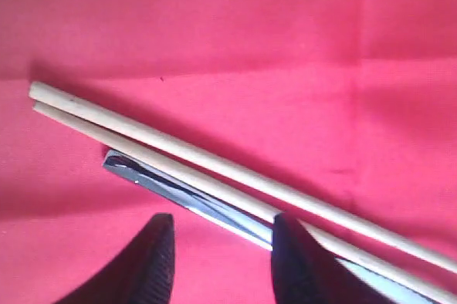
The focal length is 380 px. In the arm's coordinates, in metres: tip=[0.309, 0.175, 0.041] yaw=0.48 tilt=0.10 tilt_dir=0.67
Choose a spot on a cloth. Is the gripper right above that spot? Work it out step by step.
Cloth: at (321, 77)
Spot straight below the gripper: (212, 174)
Error right in the image: about 0.046 m
Error up in the image: about 0.043 m
Image right, in the arm's axes = (cos(yaw), sin(yaw)) = (cos(0.48), sin(0.48)) = (0.887, 0.462)
Image up, in the arm's axes = (-sin(yaw), cos(yaw)) = (-0.462, 0.887)
Move = error right * image right + error up * image up = 0.046 * (0.887, 0.462) + 0.043 * (-0.462, 0.887) = (0.021, 0.059) m
Goal = tip + move = (0.309, 0.175) + (0.021, 0.059) = (0.330, 0.234) m
Length of the move = sqrt(0.021^2 + 0.059^2) = 0.063 m
Lined up (within 0.02 m)? 0.063 >= 0.02, so no
